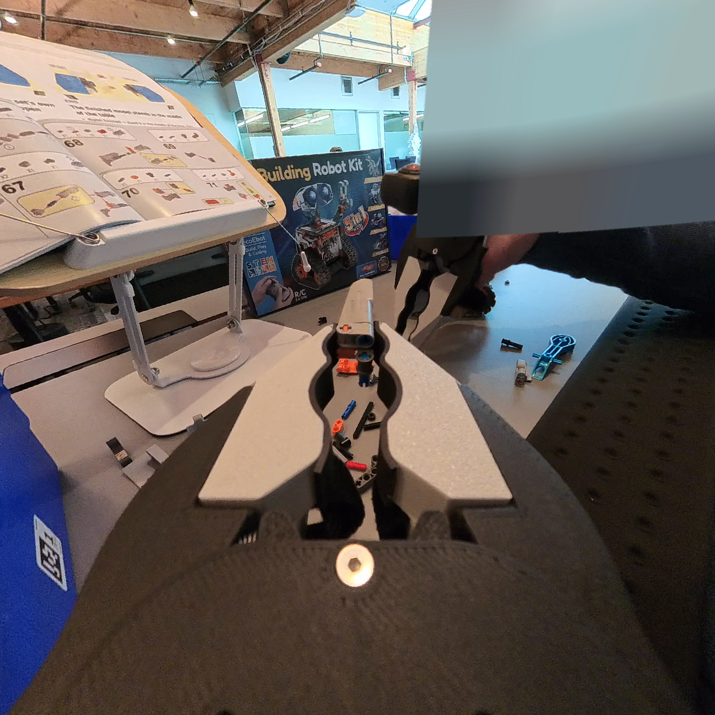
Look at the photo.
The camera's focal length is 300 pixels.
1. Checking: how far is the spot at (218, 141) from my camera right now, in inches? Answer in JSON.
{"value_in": 16}
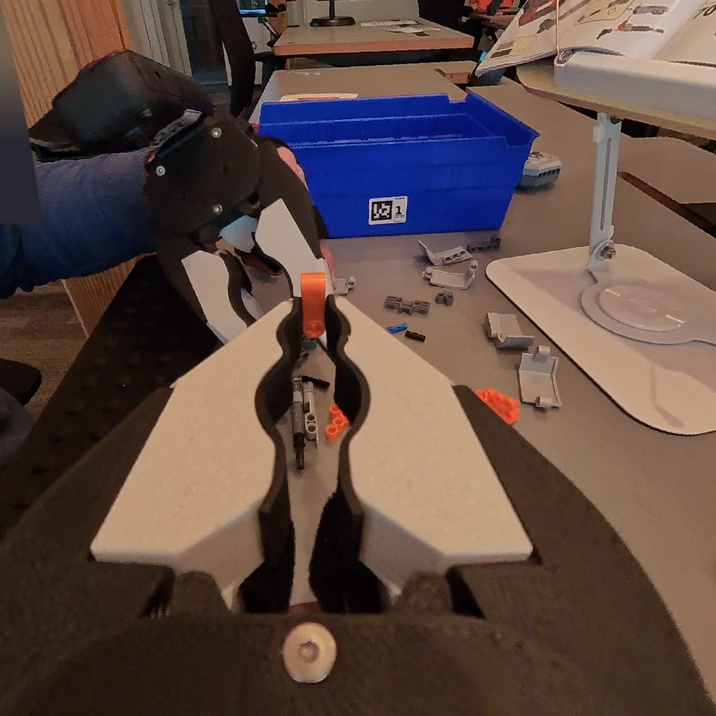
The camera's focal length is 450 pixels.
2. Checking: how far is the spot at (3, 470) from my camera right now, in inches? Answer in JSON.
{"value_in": 10}
